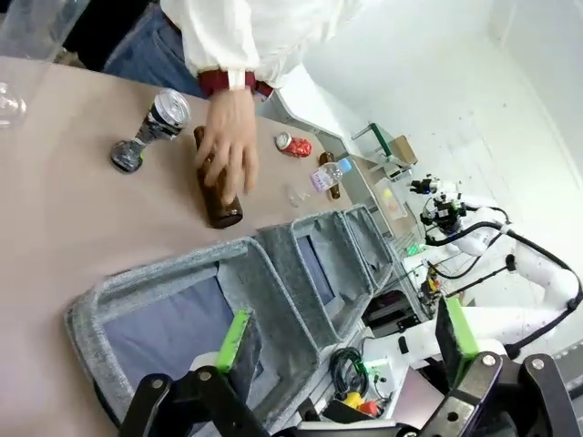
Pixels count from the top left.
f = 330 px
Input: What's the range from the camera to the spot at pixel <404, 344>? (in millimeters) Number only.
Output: 919
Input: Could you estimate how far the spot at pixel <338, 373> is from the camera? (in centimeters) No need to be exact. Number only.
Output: 84
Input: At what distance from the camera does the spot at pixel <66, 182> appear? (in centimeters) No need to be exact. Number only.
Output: 35
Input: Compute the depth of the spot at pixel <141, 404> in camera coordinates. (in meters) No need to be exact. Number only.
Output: 0.08
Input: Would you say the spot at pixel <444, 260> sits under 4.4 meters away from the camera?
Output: Yes.
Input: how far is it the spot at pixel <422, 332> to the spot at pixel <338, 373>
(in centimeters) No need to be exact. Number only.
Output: 29
